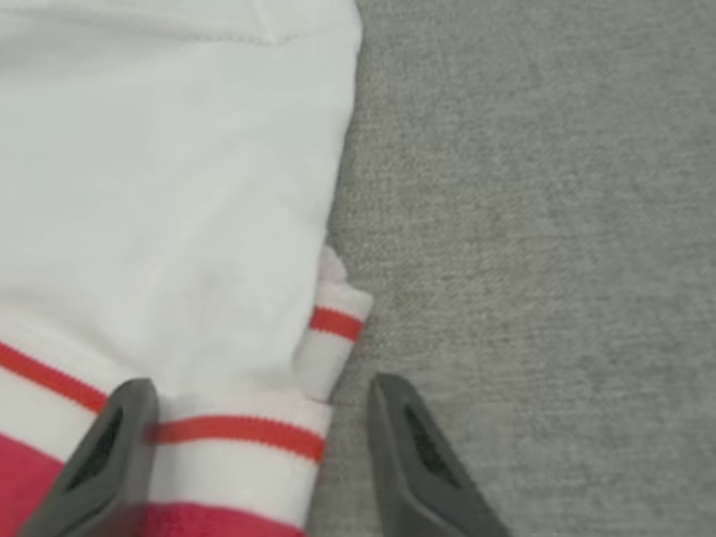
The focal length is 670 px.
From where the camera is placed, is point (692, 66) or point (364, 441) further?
point (692, 66)

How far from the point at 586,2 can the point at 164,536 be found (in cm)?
14.8

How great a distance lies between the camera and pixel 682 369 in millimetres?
100

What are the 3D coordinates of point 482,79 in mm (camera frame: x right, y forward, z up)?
(25, 148, 39)

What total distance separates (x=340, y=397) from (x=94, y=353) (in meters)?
0.041

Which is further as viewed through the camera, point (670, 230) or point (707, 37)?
point (707, 37)

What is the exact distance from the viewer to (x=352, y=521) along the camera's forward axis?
0.295ft

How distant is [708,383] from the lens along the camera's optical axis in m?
0.099

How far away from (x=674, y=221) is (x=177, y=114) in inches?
3.72

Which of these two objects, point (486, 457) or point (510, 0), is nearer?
point (486, 457)

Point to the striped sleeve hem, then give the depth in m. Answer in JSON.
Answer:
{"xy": [240, 448], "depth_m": 0.091}

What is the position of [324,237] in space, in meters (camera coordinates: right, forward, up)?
(-0.006, 0.116, 0.005)

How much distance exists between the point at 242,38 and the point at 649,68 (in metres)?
0.086

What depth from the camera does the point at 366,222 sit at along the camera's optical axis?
0.401 ft

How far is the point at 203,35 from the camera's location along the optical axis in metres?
0.156

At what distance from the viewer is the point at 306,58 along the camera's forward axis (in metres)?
0.154

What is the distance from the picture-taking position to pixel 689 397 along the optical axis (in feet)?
0.320

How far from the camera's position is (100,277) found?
111 millimetres
